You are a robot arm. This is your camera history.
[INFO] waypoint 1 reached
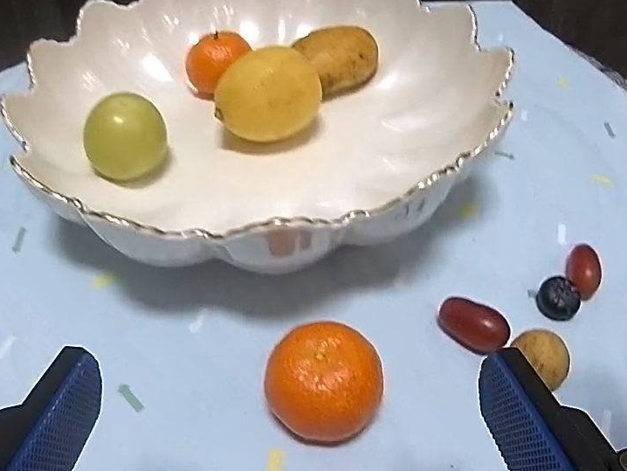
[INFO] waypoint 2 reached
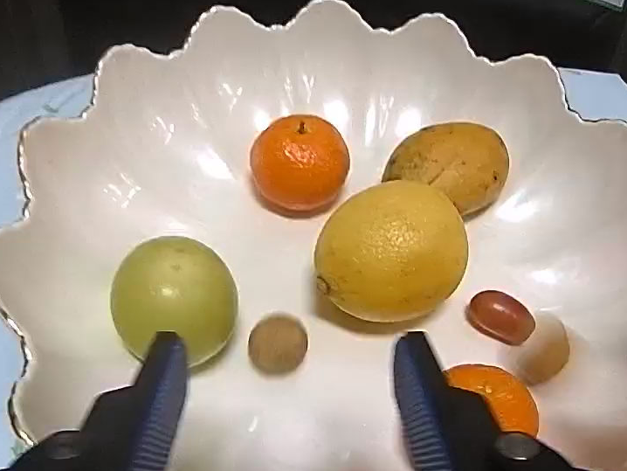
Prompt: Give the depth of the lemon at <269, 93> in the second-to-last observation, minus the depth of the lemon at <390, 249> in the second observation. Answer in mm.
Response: 95 millimeters.

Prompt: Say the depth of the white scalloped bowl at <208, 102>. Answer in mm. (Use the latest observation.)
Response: ~264 millimeters.

